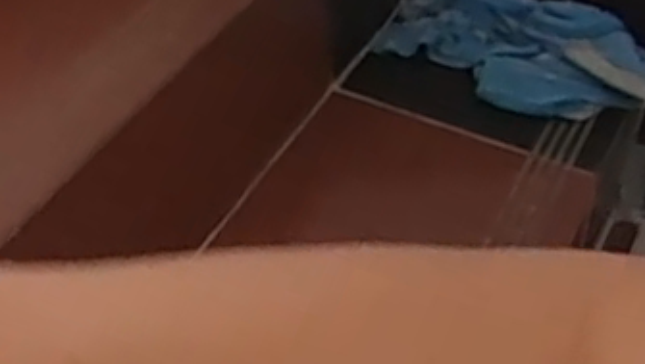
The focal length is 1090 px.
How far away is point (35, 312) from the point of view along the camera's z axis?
0.323 m

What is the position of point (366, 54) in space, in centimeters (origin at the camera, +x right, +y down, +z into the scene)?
(4.6, -13.1, 111.9)

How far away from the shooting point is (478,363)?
0.343 m

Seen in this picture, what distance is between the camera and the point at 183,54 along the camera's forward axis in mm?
934

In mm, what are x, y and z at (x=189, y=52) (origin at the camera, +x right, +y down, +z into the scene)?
(-114, -111, 941)

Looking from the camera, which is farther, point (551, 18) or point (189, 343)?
point (551, 18)

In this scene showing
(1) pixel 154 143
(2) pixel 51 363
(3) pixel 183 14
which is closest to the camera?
(2) pixel 51 363

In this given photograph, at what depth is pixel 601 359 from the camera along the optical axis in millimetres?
338

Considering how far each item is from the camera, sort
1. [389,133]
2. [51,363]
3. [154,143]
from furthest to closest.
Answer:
1. [389,133]
2. [154,143]
3. [51,363]

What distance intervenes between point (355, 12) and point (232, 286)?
0.802m

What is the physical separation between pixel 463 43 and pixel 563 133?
15.0 cm

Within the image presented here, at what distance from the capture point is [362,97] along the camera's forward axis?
1.111 metres

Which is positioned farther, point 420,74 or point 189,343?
point 420,74

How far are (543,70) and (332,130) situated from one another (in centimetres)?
23.7

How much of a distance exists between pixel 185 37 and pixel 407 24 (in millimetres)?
304

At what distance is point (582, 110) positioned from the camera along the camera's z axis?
107.3cm

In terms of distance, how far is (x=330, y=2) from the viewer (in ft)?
3.567

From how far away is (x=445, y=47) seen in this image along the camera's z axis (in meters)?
1.136

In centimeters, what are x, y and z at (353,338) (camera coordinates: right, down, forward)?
(1.0, 4.8, 33.9)

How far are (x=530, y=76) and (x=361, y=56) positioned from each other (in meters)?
0.175

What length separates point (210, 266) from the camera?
0.341 metres

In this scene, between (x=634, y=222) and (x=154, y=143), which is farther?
(x=634, y=222)

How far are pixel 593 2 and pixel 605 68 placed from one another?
0.077 metres
